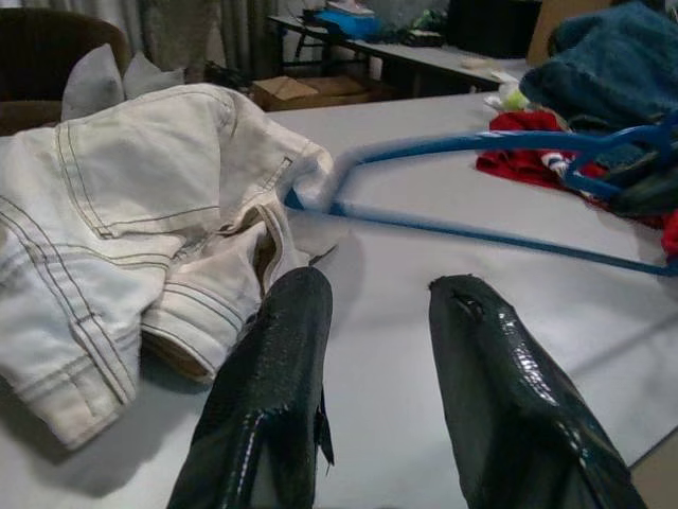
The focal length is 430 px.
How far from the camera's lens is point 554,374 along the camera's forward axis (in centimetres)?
6.3

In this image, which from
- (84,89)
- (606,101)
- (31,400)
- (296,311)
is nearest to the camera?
(296,311)

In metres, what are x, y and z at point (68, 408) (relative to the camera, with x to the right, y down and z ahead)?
(-0.133, 0.074, 0.208)

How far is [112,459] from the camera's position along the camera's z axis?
0.221 meters

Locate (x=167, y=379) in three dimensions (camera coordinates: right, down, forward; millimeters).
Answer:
(-106, 74, 261)

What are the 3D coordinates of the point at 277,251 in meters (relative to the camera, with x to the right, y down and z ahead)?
(-0.044, -0.003, 0.285)

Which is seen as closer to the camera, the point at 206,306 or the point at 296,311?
the point at 296,311

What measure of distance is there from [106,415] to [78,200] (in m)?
0.136

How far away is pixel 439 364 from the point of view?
91 mm

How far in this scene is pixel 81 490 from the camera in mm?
208

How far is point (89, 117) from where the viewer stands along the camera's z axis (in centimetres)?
30.0

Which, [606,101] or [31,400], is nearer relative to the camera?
[31,400]

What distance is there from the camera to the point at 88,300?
219mm

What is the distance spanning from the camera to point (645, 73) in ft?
1.943

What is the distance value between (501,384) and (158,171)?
0.292m

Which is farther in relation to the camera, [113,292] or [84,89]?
[84,89]

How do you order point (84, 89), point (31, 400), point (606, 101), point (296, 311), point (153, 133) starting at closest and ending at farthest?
point (296, 311) → point (31, 400) → point (153, 133) → point (606, 101) → point (84, 89)

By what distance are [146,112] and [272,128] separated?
0.354ft

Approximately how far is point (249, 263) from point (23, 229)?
119mm

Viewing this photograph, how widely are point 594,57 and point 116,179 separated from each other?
678 mm

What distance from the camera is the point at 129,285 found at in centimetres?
23.7

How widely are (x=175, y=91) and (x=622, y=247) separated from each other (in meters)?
0.462

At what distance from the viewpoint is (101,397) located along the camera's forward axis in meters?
0.216
